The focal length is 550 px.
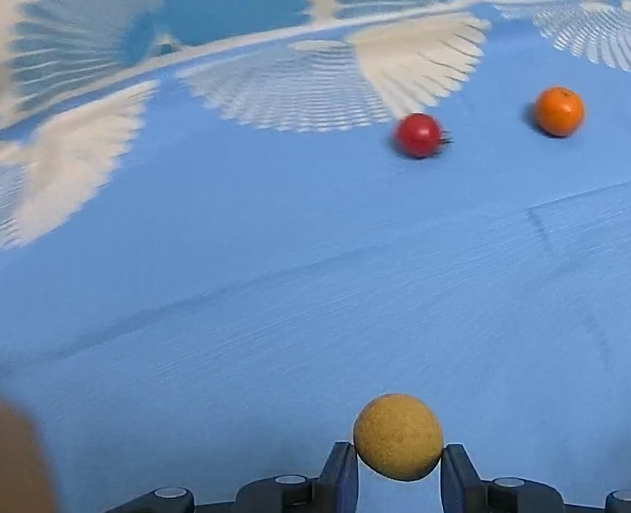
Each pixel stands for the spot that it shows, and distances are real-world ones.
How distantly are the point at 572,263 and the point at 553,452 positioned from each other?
4.90 inches

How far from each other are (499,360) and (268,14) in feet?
1.17

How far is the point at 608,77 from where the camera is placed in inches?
16.53

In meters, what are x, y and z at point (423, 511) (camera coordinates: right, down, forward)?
(0.052, 0.128, 0.250)

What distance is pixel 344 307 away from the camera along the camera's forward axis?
32.2 cm

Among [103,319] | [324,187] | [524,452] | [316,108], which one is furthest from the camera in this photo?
[316,108]

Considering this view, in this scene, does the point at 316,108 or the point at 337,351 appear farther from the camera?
the point at 316,108

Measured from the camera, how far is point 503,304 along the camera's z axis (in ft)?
1.02

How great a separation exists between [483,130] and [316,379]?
0.23 m

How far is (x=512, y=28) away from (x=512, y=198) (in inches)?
8.42

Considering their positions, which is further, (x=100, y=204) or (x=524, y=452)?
(x=100, y=204)

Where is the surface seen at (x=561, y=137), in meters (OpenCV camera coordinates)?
(0.183, -0.095, 0.381)

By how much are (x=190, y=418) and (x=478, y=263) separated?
0.641ft

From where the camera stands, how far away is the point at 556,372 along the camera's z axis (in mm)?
282

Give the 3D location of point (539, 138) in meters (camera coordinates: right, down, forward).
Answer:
(0.165, -0.093, 0.382)

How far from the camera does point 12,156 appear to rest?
17.41 inches

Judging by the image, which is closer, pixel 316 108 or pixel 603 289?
pixel 603 289

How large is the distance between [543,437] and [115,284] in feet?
0.92

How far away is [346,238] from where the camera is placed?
1.144ft

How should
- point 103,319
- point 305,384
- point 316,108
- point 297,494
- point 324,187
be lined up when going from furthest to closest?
point 316,108 > point 324,187 > point 103,319 > point 305,384 > point 297,494

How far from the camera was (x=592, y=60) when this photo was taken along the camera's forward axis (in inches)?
17.10

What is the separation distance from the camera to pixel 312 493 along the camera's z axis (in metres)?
0.10

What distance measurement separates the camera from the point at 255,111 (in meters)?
0.42
